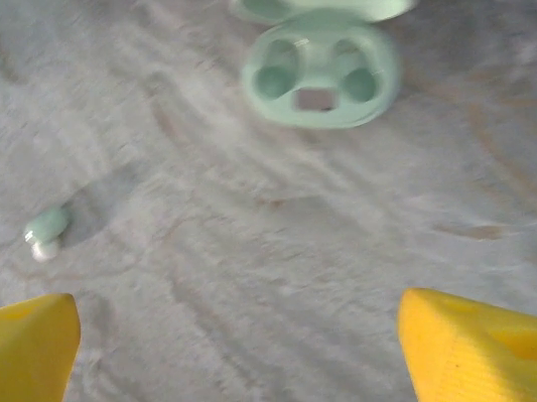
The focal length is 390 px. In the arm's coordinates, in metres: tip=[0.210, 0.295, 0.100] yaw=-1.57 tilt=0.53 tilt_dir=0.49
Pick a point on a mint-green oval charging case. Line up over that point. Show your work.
Mint-green oval charging case: pixel (323, 70)
Going straight down, the gripper lands at: (287, 245)
Gap right in the image ≈ 0.018 m
Gap up in the image ≈ 0.071 m
Image right, in the arm's axes = (cos(yaw), sin(yaw)) = (cos(-1.57), sin(-1.57)) = (0.001, -1.000)
Image up, in the arm's axes = (-sin(yaw), cos(yaw)) = (1.000, 0.001)
Move = gap right × image right + gap up × image up = 0.018 × (0.001, -1.000) + 0.071 × (1.000, 0.001) = (0.071, -0.018) m
New position = tip + move = (0.210, 0.295) + (0.071, -0.018) = (0.281, 0.277) m
Length of the move = √(0.071² + (-0.018)²) = 0.073 m
Lined up before moving (within 0.02 m)? 0.073 ≥ 0.02, so no
